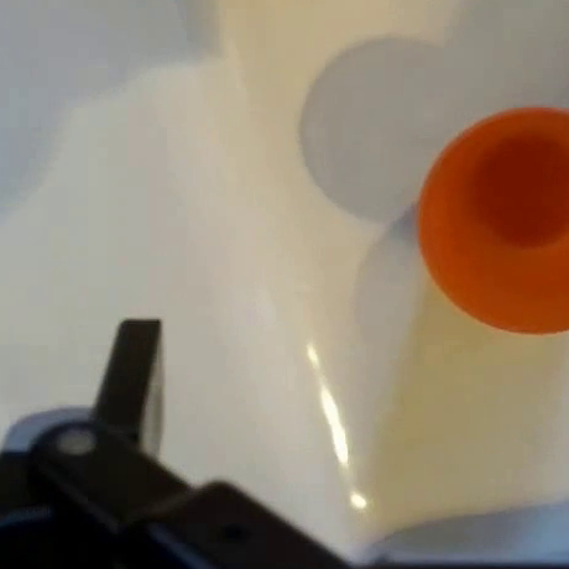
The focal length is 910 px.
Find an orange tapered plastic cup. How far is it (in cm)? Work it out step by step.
Position in the image: (537, 198)
Edge pixels: (538, 108), (538, 333)
Span in pixels = 333 - 108 = 225 px
True span ~ 8.1 cm
Distance from the camera = focal length * true span / span in pixels = 910 * 8.1 / 225 = 32.8 cm
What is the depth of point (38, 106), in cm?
31.9
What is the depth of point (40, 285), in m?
0.30
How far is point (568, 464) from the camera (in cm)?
40.4
